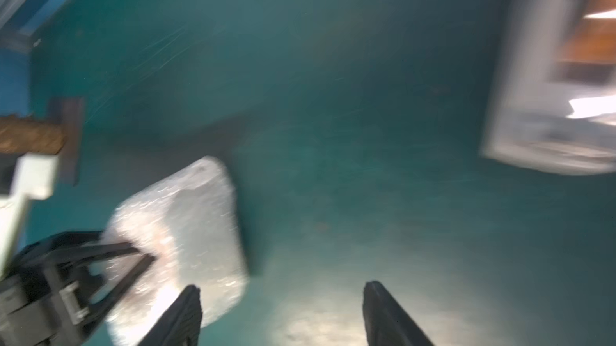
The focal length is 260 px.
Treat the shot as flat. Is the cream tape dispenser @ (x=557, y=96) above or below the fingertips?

Above.

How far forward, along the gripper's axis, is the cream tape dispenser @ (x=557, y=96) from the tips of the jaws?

About 74 millimeters.

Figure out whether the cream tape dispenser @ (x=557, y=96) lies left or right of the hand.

Right.

